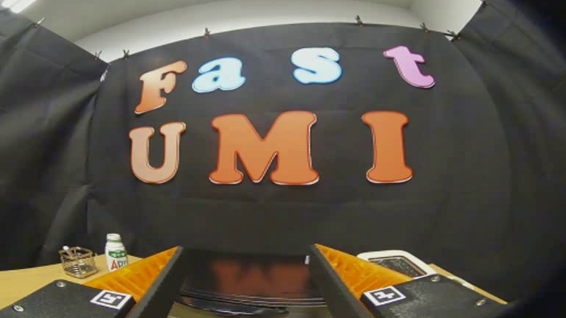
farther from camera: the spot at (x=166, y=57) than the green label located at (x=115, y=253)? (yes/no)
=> yes
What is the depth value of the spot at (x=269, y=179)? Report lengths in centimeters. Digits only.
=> 73.4
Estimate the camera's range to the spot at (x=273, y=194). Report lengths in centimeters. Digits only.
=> 72.7
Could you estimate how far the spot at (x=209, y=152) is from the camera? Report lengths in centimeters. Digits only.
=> 73.4
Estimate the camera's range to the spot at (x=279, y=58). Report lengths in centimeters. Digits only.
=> 82.5
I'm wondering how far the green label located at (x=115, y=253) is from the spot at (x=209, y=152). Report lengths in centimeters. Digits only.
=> 52.4
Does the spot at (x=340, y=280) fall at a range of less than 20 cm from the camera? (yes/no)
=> yes
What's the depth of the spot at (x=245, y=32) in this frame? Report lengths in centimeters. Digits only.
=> 85.6
